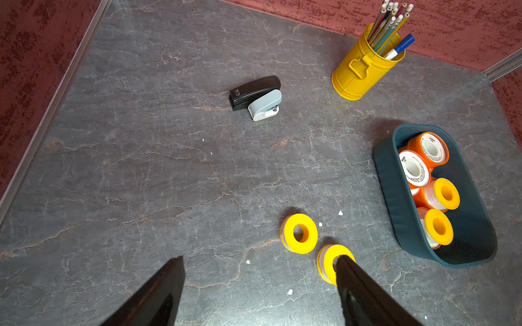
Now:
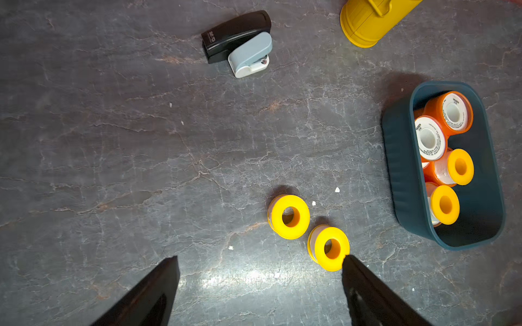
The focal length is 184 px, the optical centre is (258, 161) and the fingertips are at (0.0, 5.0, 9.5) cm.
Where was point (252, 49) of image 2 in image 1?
[267, 101]
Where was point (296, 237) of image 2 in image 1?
[306, 252]
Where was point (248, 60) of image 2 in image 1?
[263, 109]
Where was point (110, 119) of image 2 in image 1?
[157, 149]
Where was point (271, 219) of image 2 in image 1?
[283, 235]
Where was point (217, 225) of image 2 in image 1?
[237, 240]
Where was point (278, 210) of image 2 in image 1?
[289, 226]
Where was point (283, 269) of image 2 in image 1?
[296, 286]
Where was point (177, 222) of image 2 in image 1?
[202, 235]
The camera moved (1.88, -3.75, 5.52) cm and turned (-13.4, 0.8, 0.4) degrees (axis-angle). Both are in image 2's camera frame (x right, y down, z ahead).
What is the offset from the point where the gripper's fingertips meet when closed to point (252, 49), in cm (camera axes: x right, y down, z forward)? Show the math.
Match in image 1: (267, 101)
Lens distortion: small, but non-square pixels can throw off triangulation
Estimated depth: about 25.7 cm
Right of the camera: about -0.8 cm
Down from the camera: about -14.7 cm
Offset = (right, down, depth) - fingertips = (-0.8, -14.7, 25.7) - (0.0, 5.0, 9.5) = (-0.8, -19.7, 16.2) cm
If I closed now, would that point be between the fingertips? no
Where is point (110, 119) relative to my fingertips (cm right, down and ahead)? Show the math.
Match in image 1: (157, 149)
Lens distortion: small
With the camera's turn undone = (157, 149) rotated by (13.4, -0.8, -0.4) degrees = (149, 105)
Shift in x = 149 - 110 = 39 px
Pixels from centre = 149 - 258 = -109 px
Depth = (focal length * move right - pixels from centre * move ahead) / shift = (184 * 1.88 - (-109) * 5.52) / 39 = (345.92 - (-601.68)) / 39 = 947.6 / 39 = 24.3 cm
Right of the camera: about -19.7 cm
Down from the camera: about -5.3 cm
Offset = (right, down, depth) - fingertips = (-19.7, -5.3, 24.3) - (0.0, 5.0, 9.5) = (-19.7, -10.3, 14.8) cm
If I closed now, would that point be between the fingertips? no
